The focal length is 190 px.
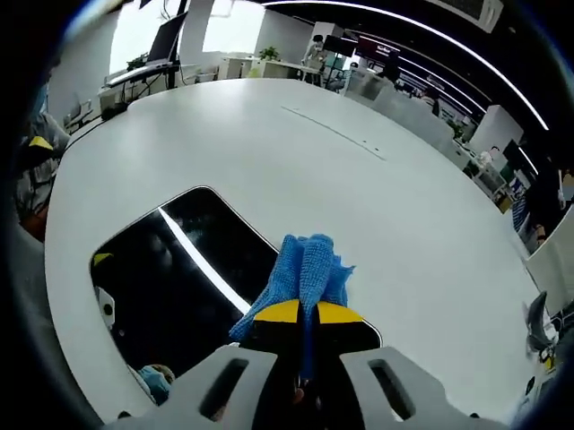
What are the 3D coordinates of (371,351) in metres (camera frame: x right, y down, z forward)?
(0.027, 0.049, 0.054)

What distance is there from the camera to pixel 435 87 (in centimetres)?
352.7

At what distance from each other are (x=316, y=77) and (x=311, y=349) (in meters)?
4.531

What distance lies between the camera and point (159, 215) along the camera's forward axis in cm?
14.2

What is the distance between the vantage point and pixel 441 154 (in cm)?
67.6

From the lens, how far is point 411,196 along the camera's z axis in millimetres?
286

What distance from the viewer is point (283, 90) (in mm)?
606

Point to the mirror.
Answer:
[170, 268]

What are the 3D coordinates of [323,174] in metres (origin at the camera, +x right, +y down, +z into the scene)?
(0.034, -0.060, 0.253)

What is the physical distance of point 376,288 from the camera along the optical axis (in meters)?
0.154

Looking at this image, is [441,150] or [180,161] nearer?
[180,161]

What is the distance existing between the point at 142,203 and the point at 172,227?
0.058 meters

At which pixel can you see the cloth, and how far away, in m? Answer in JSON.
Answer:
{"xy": [300, 273], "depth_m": 0.128}

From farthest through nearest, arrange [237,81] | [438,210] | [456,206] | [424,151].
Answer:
1. [237,81]
2. [424,151]
3. [456,206]
4. [438,210]

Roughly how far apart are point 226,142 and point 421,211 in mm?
324

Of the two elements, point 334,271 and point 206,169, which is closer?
point 334,271

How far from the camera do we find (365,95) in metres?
1.545

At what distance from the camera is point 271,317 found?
0.083 metres

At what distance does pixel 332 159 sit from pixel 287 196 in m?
0.130
